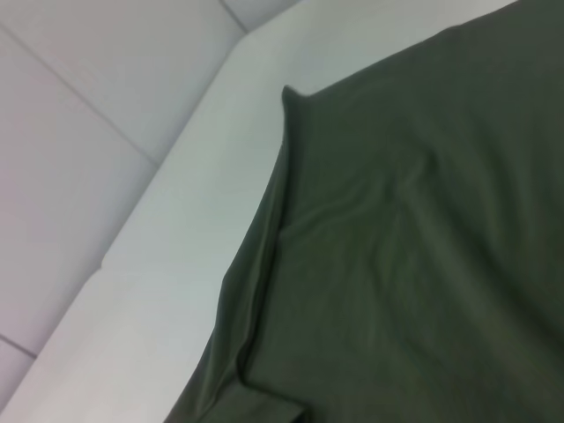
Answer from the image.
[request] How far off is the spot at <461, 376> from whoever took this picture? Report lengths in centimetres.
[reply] about 31.1 centimetres
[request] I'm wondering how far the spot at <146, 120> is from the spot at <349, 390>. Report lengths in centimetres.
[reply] about 79.1 centimetres
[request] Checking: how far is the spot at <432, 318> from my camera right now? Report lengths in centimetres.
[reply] about 35.2 centimetres
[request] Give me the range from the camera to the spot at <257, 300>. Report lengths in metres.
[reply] about 0.489 metres
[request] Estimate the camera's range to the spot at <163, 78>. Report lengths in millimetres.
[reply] about 1059 millimetres
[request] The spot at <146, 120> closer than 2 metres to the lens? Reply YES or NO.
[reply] YES
